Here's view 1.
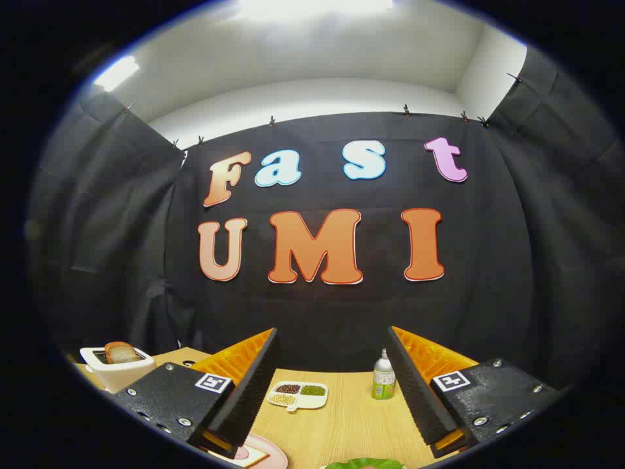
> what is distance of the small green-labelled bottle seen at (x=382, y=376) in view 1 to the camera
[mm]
376 mm
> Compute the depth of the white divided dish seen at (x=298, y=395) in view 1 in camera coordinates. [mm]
416 mm
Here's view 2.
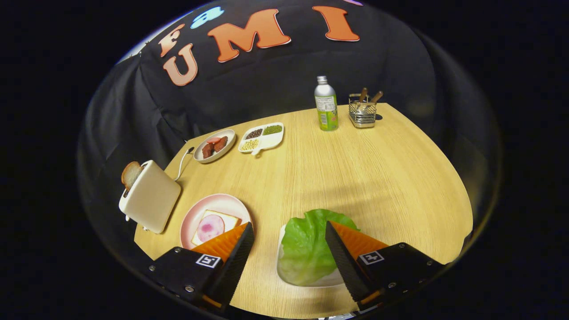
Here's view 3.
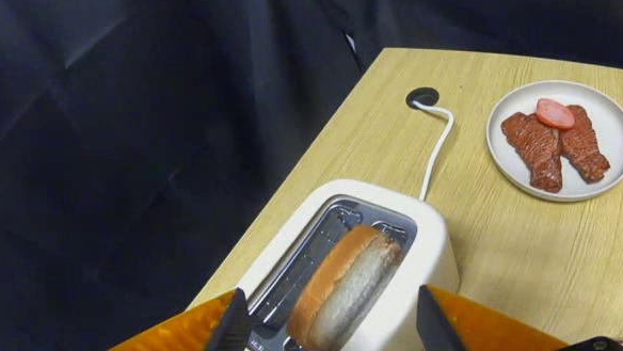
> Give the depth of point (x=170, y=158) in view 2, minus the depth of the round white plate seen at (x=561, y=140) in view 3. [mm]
517 mm
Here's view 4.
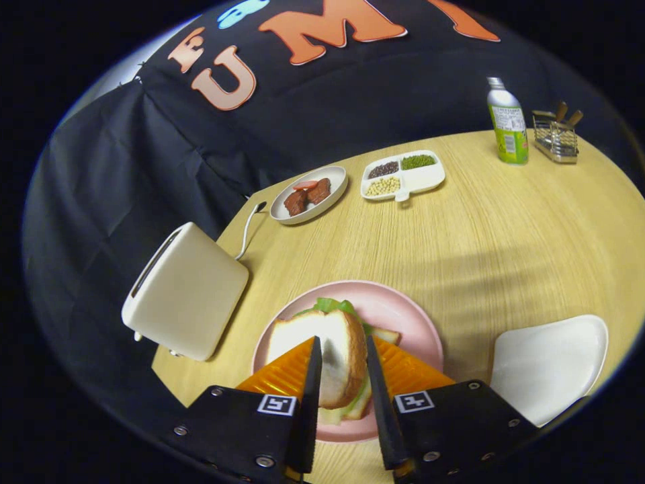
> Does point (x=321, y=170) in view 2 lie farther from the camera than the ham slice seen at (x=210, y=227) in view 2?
yes
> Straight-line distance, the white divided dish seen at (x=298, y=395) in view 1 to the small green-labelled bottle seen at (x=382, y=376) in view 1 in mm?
238 mm
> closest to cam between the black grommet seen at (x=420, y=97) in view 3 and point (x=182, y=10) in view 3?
the black grommet seen at (x=420, y=97) in view 3
